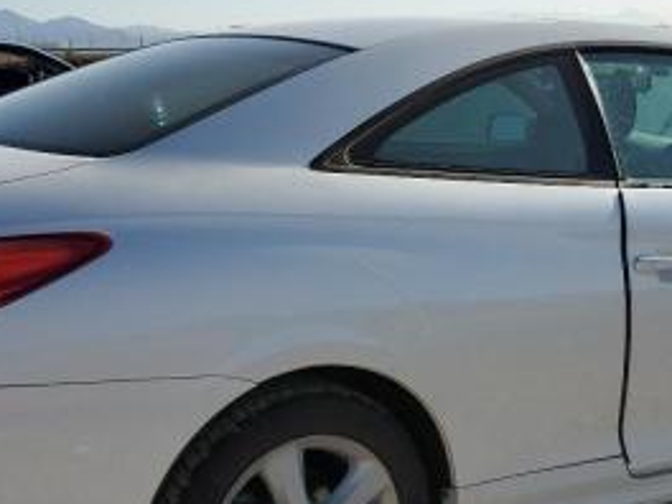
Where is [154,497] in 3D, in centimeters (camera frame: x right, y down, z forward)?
(-37, 50, 268)

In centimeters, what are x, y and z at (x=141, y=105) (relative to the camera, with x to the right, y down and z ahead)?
(-48, -36, 328)

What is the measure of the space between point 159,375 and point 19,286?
0.32 m

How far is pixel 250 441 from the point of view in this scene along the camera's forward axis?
2.75m

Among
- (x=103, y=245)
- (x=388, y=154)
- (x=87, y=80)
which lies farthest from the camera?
(x=87, y=80)

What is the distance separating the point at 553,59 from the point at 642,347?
0.78 m

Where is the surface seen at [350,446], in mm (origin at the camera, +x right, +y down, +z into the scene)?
(31, 433, 2907)

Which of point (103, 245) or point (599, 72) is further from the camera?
point (599, 72)

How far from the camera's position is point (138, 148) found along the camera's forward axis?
2955 mm

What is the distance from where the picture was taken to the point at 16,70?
1261cm

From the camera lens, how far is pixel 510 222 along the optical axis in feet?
10.2

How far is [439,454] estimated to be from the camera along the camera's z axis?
306 centimetres

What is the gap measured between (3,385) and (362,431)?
81 cm

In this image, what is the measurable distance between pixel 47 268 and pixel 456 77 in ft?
3.87

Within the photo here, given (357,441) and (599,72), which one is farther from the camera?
(599,72)

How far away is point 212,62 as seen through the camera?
3.51 m

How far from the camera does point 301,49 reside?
3.39 meters

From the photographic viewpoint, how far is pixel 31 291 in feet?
8.31

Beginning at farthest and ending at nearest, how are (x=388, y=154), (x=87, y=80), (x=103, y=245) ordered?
(x=87, y=80)
(x=388, y=154)
(x=103, y=245)

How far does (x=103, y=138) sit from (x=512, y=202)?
38.3 inches

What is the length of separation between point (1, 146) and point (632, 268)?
1559 millimetres

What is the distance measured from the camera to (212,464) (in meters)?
2.72

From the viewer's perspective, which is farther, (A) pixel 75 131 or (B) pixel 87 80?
(B) pixel 87 80
